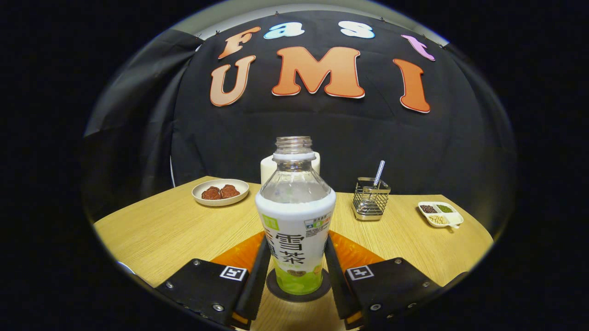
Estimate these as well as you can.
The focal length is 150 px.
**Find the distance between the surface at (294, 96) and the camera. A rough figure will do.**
47 centimetres

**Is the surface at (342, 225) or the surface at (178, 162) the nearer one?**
the surface at (342, 225)

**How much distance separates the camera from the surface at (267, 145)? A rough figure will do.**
55 centimetres

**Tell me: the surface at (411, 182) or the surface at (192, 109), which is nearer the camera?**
the surface at (411, 182)

